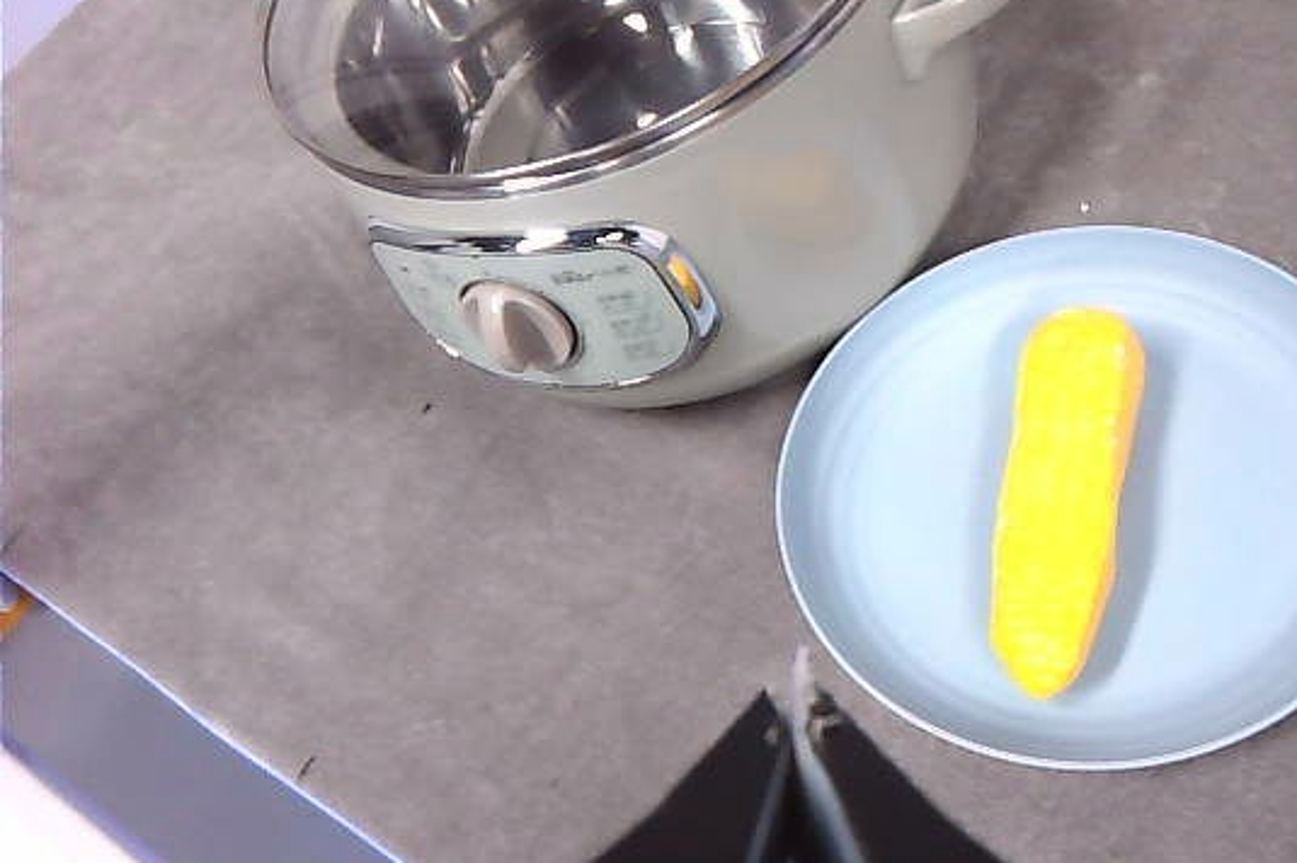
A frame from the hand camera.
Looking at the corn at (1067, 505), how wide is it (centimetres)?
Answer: roughly 3.6 cm
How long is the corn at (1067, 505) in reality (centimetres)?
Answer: I'd put the corn at (1067, 505) at 13.1 cm.
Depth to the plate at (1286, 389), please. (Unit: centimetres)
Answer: The camera is 36.9 cm from the plate at (1286, 389).
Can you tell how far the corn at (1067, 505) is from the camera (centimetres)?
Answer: Depth: 33.6 cm.
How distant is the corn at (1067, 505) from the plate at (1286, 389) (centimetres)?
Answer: Just about 9.6 cm.
